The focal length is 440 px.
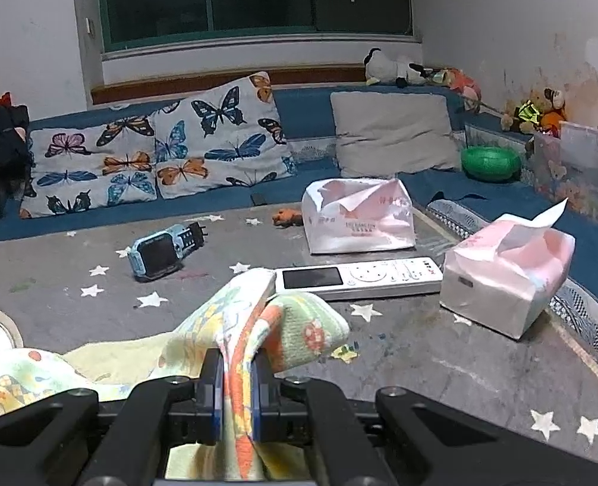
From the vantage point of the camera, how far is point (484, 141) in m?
1.995

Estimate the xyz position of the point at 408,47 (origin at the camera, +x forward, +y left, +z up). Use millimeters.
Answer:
(2788, -791, 1331)

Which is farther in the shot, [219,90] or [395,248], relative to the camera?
[219,90]

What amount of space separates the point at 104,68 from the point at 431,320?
259.6 centimetres

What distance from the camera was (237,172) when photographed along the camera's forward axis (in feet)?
6.138

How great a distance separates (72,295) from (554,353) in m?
0.456

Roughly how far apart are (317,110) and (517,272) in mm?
1857

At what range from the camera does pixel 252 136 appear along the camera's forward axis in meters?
1.910

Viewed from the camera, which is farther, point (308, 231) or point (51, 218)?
point (51, 218)

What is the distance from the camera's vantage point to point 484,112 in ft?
6.884

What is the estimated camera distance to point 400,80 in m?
2.172

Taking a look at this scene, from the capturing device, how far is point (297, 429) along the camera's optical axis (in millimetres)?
88

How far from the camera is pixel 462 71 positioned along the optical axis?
7.874 feet

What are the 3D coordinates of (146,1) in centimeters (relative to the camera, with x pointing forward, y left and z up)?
(239.9, 91.7, 155.4)

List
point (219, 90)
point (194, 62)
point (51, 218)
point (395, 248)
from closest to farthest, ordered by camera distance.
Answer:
point (395, 248), point (51, 218), point (219, 90), point (194, 62)

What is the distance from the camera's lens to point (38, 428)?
0.068m

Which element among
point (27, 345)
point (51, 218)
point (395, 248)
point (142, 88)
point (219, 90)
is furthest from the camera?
point (142, 88)

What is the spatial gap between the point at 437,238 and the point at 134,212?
133.9cm

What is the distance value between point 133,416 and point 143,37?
9.565 ft

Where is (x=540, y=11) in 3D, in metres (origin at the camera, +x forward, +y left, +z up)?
(1.645, -1.175, 1.066)

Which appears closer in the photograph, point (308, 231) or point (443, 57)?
point (308, 231)

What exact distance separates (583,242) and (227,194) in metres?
1.340

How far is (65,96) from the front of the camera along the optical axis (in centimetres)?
189.7
